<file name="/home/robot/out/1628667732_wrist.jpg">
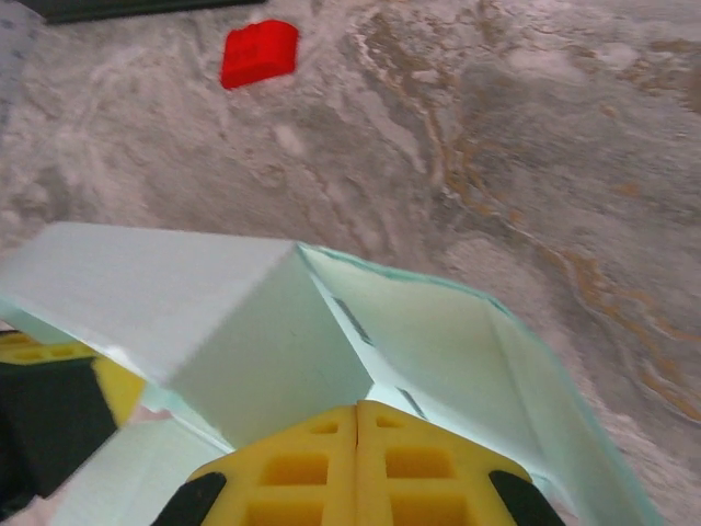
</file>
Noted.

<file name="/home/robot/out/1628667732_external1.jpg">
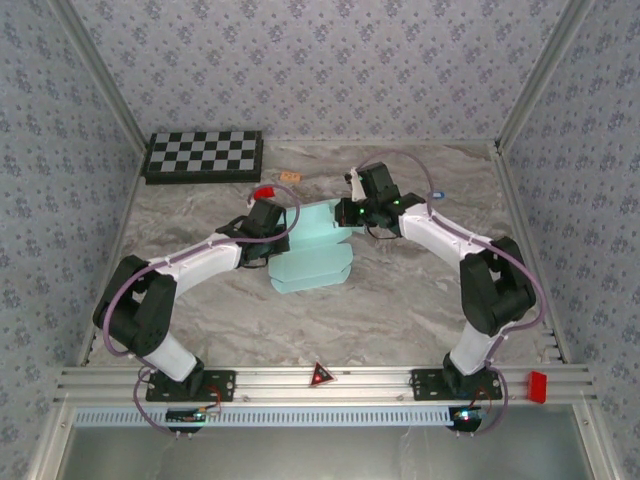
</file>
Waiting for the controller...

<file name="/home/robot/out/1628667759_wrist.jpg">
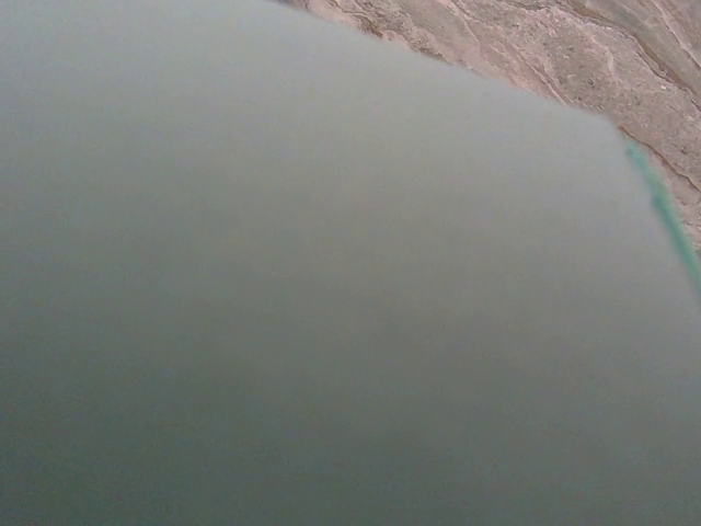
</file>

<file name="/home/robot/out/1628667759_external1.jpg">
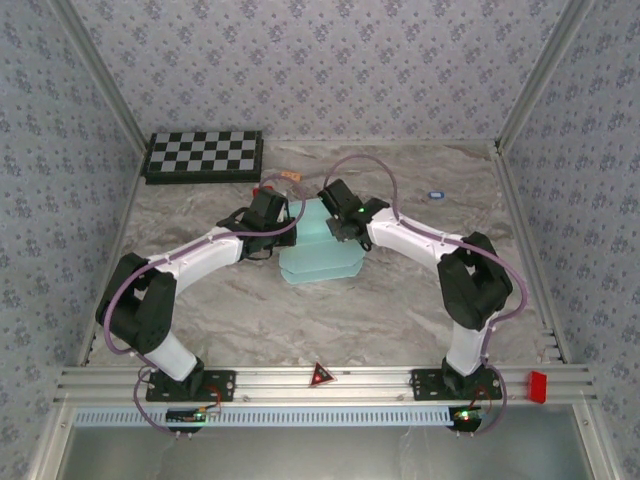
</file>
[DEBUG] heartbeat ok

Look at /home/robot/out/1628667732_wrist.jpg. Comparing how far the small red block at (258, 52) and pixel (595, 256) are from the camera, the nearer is pixel (595, 256).
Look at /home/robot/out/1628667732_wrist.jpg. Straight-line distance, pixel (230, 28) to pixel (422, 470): 36 cm.
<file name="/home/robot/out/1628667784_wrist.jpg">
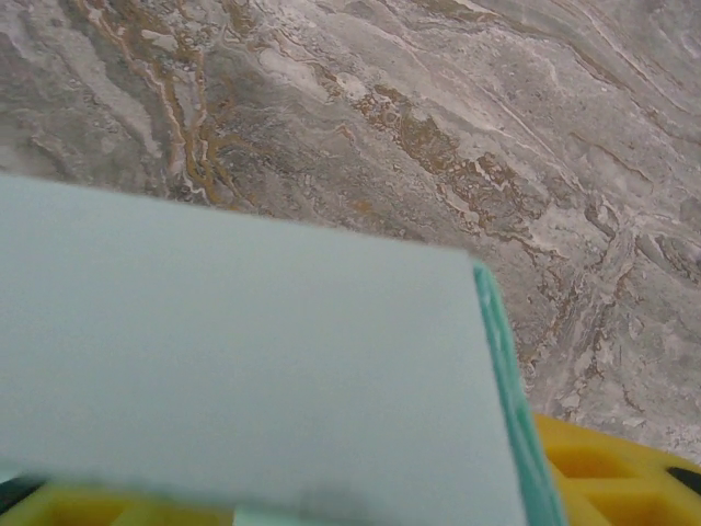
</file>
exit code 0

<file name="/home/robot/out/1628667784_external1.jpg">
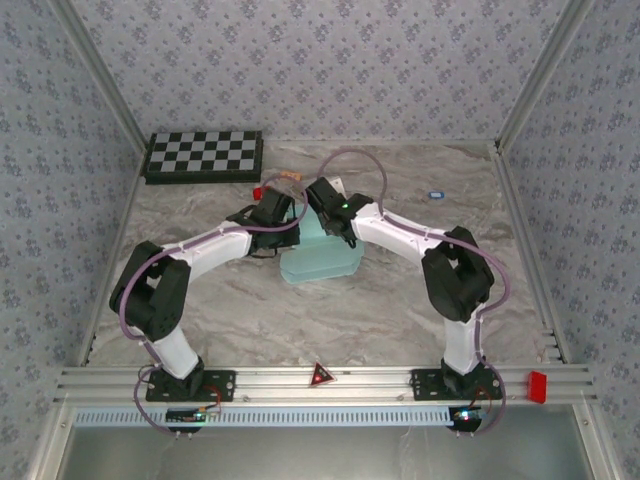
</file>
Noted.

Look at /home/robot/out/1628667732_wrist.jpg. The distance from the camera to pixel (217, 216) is 31 cm.
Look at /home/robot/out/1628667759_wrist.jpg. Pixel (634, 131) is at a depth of 25 cm.
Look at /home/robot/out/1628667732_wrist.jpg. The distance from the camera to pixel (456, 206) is 22 cm.
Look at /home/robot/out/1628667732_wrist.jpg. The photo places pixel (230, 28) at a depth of 34 cm.
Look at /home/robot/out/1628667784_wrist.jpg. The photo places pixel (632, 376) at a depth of 24 cm.
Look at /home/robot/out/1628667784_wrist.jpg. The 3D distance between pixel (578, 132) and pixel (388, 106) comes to 13 cm.
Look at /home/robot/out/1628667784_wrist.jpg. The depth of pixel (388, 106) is 23 cm.
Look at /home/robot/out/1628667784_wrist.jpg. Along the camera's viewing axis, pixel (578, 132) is 26 cm out.
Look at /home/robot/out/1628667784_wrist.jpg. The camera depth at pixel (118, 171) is 18 cm.
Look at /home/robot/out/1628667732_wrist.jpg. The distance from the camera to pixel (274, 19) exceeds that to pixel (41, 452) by 15 cm.
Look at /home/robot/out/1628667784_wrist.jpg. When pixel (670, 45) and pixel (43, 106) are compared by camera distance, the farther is pixel (670, 45).
